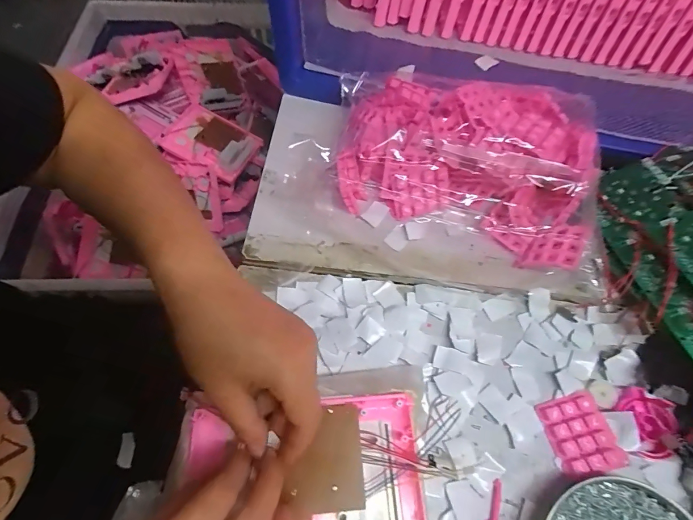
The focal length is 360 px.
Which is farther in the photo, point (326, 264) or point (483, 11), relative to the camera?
point (483, 11)

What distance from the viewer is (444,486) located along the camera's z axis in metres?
0.285

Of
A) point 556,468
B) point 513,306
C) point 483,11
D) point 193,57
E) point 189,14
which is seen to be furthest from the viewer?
point 189,14

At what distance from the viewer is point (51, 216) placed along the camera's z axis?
2.375 feet

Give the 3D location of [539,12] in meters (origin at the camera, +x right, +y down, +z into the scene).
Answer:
(0.244, -0.313, 0.455)

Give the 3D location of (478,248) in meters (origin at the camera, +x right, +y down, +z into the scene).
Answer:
(0.136, -0.011, 0.371)

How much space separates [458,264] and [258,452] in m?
0.242

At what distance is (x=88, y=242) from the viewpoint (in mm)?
677

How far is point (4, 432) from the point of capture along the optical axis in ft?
0.658

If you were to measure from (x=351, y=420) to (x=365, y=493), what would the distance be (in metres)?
0.048

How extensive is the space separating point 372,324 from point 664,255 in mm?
269

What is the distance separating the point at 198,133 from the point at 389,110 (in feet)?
1.675

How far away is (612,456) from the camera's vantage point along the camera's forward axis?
29.2 centimetres

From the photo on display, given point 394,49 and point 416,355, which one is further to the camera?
point 394,49

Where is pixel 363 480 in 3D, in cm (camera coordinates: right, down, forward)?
(1.2, 15.9, 25.9)

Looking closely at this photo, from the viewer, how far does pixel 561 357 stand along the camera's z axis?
13.27 inches

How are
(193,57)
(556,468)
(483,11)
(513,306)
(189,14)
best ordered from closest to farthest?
(556,468)
(513,306)
(483,11)
(193,57)
(189,14)

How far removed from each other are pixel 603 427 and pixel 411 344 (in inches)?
6.70

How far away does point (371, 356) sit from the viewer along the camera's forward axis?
0.330 meters

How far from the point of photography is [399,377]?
0.998 ft

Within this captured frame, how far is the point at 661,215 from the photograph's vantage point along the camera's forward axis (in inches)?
13.34

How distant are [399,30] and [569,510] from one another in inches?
22.58
